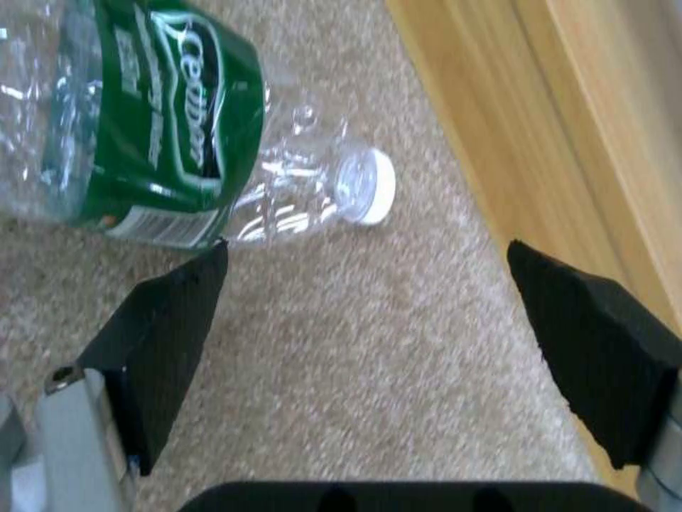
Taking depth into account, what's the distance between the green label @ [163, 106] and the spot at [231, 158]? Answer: About 2.3 centimeters, straight-line.
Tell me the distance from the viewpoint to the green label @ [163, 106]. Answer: Approximately 10.2 centimeters.
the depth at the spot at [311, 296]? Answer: 18.0 centimeters from the camera.
